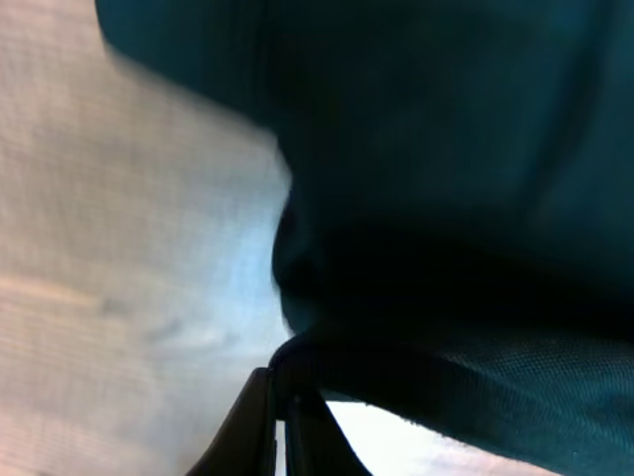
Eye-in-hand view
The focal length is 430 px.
Guess how far the black shirt at <494, 172> is from the lens. Roughly is fine. Roughly 17 cm
Is the spot at <274, 337> nearer the camera than the spot at <396, 146>, or is it the reverse? The spot at <396, 146>
What's the depth to the spot at <498, 27>? Roughly is fine. Roughly 15 cm
At what distance from the camera does the spot at <540, 224> appear? Roughly is fine. Roughly 18 cm
Estimate the camera's range to the spot at <98, 135>. Roughly is fine. Roughly 18 cm
Depth of the spot at <79, 221> from the viewer? Roughly is fine. Roughly 20 cm
How far off is the spot at <7, 101> from whoever took this picture? Roughly is fine. Roughly 18 cm
